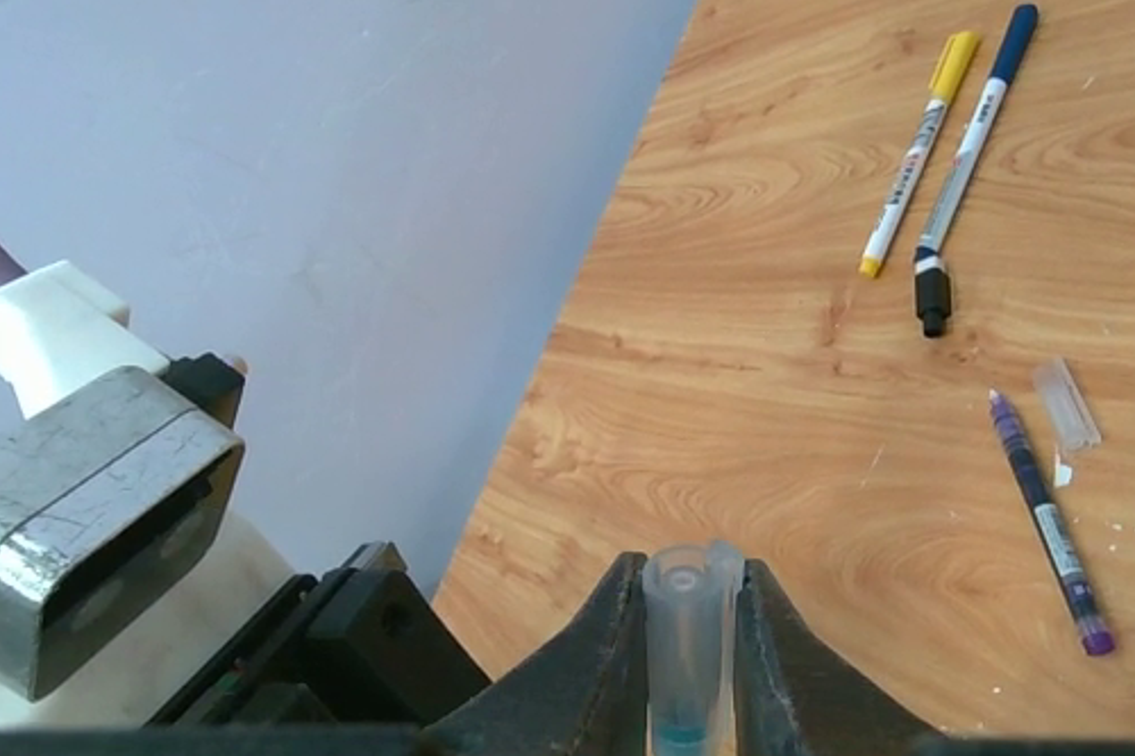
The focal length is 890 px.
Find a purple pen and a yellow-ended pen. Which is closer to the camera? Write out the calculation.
Purple pen: pixel (1097, 639), depth ≈ 30.0 cm
Yellow-ended pen: pixel (961, 46), depth ≈ 46.2 cm
Depths: 30.0 < 46.2
Closer to the camera: purple pen
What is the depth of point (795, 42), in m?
0.607
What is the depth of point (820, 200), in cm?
51.9
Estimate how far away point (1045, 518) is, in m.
0.328
